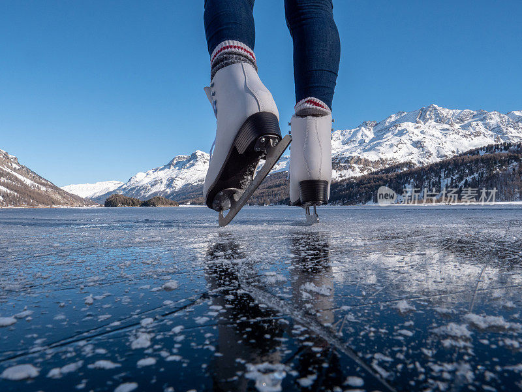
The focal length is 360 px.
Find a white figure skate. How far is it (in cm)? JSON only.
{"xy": [241, 138], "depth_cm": 59.7}
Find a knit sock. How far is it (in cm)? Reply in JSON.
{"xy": [231, 55], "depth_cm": 59.9}
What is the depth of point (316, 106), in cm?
75.2
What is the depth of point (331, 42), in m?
0.730
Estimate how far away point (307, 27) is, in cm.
70.8
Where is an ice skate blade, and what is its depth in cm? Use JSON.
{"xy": [255, 181], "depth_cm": 69.0}
